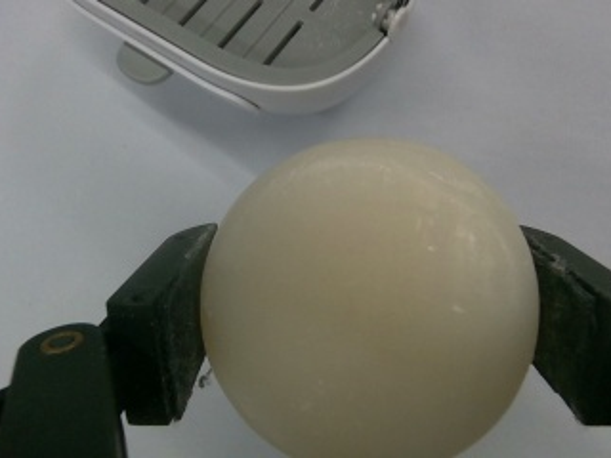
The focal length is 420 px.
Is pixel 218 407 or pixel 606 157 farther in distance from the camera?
pixel 218 407

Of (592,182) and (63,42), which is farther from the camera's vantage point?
(63,42)

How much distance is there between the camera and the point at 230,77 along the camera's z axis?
137mm

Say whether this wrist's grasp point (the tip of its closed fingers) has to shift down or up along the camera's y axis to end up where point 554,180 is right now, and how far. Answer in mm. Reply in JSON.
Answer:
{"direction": "up", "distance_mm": 25}

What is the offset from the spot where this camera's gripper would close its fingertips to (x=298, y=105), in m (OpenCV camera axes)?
(-0.017, -0.049, 0.031)

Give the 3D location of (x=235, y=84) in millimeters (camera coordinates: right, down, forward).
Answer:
(-23, -48, 138)

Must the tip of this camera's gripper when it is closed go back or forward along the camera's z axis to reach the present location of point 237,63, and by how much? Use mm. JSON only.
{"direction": "forward", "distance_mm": 27}

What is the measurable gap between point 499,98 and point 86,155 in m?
0.176

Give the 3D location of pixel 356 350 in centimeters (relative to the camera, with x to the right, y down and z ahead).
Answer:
(0.9, 2.2, 7.5)

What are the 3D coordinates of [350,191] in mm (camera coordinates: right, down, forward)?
(8, -7, 75)

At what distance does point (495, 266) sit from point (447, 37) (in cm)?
12.4

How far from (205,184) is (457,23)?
12.1 centimetres

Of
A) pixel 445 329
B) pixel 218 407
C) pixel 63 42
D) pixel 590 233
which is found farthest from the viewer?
pixel 63 42

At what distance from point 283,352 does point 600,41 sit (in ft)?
0.544

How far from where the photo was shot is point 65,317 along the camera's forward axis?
7.29 inches

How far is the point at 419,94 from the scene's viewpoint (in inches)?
6.39

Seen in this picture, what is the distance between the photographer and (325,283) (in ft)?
0.248

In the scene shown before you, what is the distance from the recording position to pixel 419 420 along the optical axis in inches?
2.94

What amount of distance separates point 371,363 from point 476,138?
0.115 m

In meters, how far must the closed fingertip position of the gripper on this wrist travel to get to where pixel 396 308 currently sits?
0.040

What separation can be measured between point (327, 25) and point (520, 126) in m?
0.085

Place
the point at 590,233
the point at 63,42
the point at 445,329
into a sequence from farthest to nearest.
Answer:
the point at 63,42, the point at 590,233, the point at 445,329

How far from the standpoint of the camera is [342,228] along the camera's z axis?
2.93 inches

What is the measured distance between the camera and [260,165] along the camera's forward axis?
17.3cm

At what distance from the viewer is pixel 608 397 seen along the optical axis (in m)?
0.067

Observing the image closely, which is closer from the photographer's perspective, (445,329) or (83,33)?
(445,329)

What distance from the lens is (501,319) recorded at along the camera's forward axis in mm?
72
